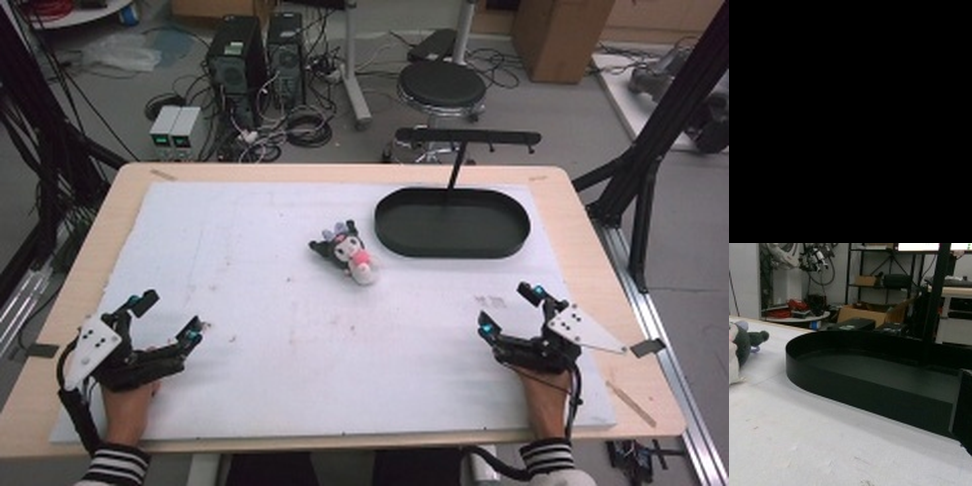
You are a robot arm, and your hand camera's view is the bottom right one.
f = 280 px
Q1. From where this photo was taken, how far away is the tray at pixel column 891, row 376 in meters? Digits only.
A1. 0.343

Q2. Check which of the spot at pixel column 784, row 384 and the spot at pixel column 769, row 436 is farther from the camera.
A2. spot at pixel column 784, row 384

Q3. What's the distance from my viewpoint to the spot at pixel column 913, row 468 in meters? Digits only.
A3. 0.193

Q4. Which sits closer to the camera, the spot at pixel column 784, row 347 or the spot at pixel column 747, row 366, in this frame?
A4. spot at pixel column 747, row 366

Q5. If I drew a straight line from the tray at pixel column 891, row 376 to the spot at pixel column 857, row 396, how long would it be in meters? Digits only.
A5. 0.091

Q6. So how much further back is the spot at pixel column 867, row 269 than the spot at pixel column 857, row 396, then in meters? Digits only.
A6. 2.830

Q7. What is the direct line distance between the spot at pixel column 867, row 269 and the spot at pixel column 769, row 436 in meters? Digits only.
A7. 3.081

